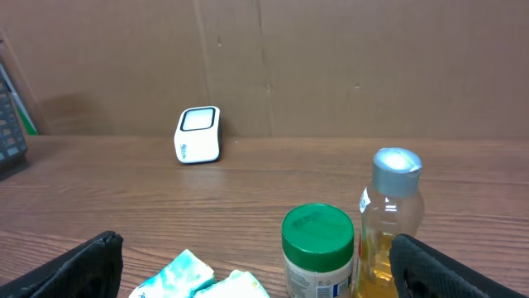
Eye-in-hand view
side offset the white printed label @ (x=364, y=199) (centimetres): right by 8
depth at the white printed label @ (x=364, y=199) (centimetres): 21
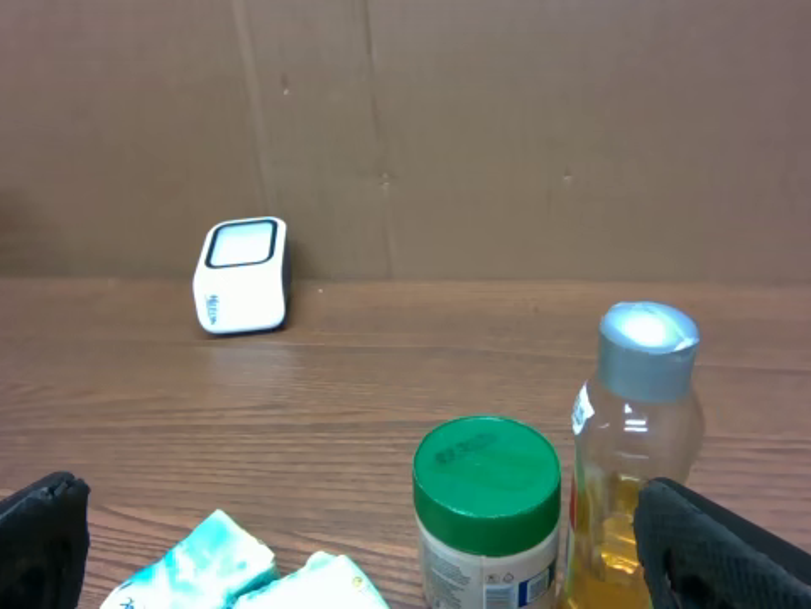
side offset the white printed label @ (x=583, y=408) (centimetres): right by 8
depth at the white printed label @ (x=583, y=408) (centimetres): 21
